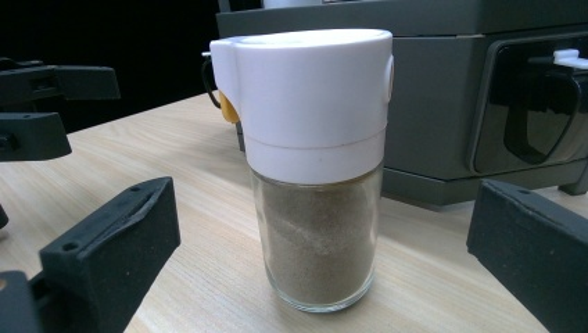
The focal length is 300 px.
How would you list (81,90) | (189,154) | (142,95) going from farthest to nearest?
(142,95) → (189,154) → (81,90)

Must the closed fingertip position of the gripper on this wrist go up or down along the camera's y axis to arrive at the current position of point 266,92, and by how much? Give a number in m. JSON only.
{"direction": "up", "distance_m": 0.031}

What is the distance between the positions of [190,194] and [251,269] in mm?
109

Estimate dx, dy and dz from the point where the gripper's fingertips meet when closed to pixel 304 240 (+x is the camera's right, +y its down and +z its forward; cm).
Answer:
(-0.4, 2.5, 1.5)

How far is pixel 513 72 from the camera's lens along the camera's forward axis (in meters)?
0.17

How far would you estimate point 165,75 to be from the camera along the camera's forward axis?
764mm

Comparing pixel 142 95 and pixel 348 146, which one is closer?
pixel 348 146

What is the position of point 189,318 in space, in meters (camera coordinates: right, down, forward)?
(-0.054, 0.079, 0.156)

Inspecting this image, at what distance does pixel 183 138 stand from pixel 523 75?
0.35 meters

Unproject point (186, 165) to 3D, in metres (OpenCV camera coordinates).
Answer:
(-0.111, 0.000, 0.314)

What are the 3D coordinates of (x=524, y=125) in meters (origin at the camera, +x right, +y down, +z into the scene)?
(0.140, -0.024, 0.180)

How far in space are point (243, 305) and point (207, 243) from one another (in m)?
0.06

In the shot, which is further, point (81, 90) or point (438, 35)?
point (81, 90)

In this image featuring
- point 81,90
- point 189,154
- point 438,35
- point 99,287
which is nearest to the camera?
point 99,287

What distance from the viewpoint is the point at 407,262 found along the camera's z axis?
18.0 cm

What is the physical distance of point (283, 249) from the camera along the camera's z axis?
0.442 ft

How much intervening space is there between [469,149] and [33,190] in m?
0.37

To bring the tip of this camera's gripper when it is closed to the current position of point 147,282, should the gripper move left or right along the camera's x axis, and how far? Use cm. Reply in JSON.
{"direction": "left", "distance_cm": 4.7}

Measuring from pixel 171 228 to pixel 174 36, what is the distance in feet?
2.60

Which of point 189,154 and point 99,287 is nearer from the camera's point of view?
point 99,287

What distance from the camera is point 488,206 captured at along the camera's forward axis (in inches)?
3.26

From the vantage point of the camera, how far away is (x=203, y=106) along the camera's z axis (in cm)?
50.8

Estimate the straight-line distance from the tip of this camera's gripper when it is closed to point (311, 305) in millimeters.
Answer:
70

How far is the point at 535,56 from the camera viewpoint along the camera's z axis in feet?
0.54

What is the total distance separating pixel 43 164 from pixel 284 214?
1.159 feet

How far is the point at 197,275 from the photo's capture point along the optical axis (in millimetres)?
181

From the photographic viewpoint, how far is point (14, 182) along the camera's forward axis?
0.30 metres
